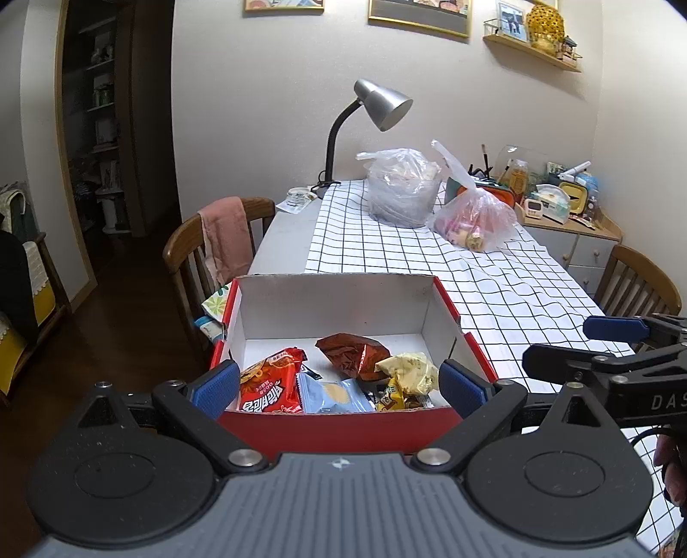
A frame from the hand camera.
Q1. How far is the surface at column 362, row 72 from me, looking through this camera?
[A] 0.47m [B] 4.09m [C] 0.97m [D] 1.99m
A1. [C] 0.97m

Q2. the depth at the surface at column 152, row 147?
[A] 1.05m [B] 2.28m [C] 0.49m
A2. [B] 2.28m

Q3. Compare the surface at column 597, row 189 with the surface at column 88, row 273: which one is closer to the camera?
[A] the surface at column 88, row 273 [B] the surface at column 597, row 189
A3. [B] the surface at column 597, row 189

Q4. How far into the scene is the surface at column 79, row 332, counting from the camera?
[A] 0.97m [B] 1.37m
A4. [B] 1.37m

